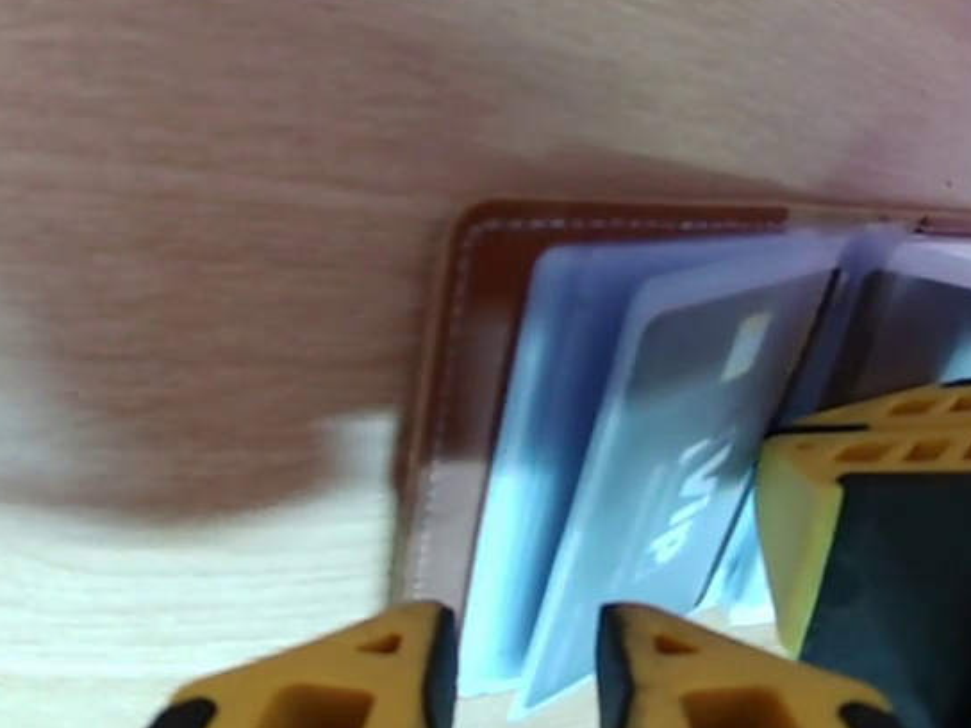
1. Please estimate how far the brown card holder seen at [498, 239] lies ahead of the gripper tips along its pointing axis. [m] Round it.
0.03 m
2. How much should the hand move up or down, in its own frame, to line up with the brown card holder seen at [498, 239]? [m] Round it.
up by 0.04 m
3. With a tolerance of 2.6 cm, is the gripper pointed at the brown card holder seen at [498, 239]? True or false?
false
